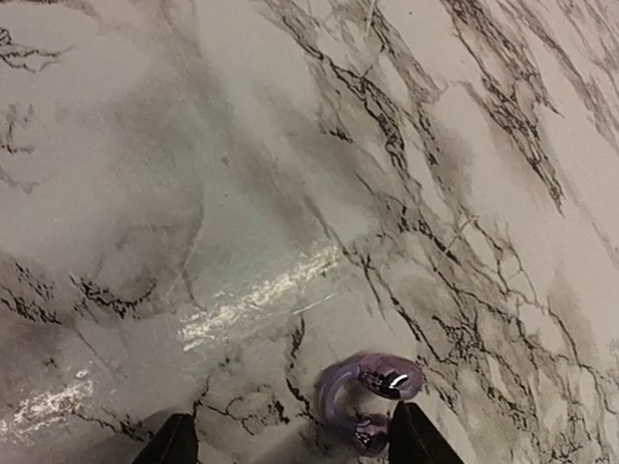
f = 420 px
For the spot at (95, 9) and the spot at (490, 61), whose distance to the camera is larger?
spot at (490, 61)
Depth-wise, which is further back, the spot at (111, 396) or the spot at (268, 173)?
spot at (268, 173)
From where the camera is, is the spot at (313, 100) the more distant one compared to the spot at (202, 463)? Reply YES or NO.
YES
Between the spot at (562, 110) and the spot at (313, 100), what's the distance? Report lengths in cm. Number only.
14.8
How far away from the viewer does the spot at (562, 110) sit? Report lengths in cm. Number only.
19.0
